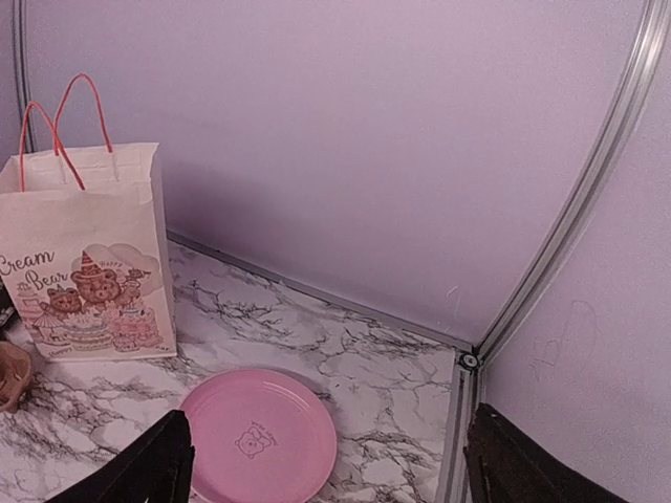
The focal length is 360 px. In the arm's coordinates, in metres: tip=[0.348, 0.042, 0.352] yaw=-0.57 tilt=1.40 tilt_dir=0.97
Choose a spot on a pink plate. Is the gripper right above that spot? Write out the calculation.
Pink plate: at (262, 429)
Where the gripper would land: below the image
Gap right in the image ≈ -0.014 m
Gap up in the image ≈ 0.156 m
Image right, in the arm's axes = (cos(yaw), sin(yaw)) = (cos(-0.57), sin(-0.57)) = (0.842, -0.540)
Image up, in the arm's axes = (-sin(yaw), cos(yaw)) = (0.540, 0.842)
Move = gap right * image right + gap up * image up = -0.014 * (0.842, -0.540) + 0.156 * (0.540, 0.842) = (0.072, 0.139) m
Goal = tip + move = (0.348, 0.042) + (0.072, 0.139) = (0.420, 0.181) m
Length of the move = sqrt(0.072^2 + 0.139^2) = 0.157 m
Lined up (within 0.02 m)? 0.157 >= 0.02, so no
